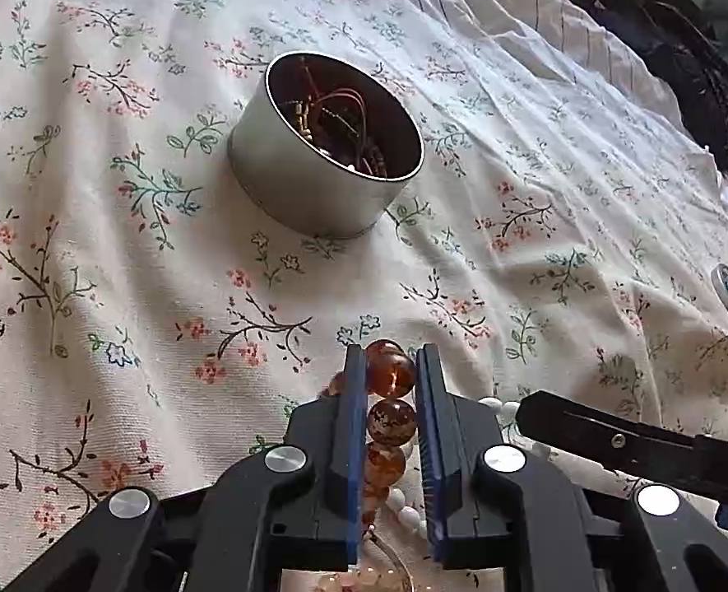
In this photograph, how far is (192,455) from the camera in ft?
0.54

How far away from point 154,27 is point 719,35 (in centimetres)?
153.8

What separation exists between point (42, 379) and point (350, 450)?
0.431ft

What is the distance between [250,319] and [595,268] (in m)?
0.22

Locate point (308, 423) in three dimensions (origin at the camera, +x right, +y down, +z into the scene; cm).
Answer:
(-1.1, 2.5, 9.8)

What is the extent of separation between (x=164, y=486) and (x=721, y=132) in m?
1.11

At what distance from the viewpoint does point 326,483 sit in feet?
0.27

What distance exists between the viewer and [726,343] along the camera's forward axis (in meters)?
0.35

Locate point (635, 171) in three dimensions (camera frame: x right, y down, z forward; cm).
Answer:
(34.0, -14.8, 55.6)

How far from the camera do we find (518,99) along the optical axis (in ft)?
1.56

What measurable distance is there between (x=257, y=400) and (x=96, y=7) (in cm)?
28.7

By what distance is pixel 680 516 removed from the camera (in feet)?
0.21

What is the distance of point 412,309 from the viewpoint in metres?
0.26

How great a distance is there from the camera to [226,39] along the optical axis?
1.011ft

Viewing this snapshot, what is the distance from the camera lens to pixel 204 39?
0.950ft

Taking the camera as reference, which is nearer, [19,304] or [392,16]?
[19,304]

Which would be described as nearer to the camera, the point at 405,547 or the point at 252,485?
the point at 252,485

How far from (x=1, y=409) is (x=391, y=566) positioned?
0.495 ft

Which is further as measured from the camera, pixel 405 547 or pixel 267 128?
pixel 267 128

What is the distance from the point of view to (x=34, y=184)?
190 millimetres

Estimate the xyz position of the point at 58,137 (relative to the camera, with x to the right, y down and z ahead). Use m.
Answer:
(-0.143, -0.069, 0.196)

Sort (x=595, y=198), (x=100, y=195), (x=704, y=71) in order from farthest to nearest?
(x=704, y=71) → (x=595, y=198) → (x=100, y=195)

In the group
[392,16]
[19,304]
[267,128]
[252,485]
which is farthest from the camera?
[392,16]
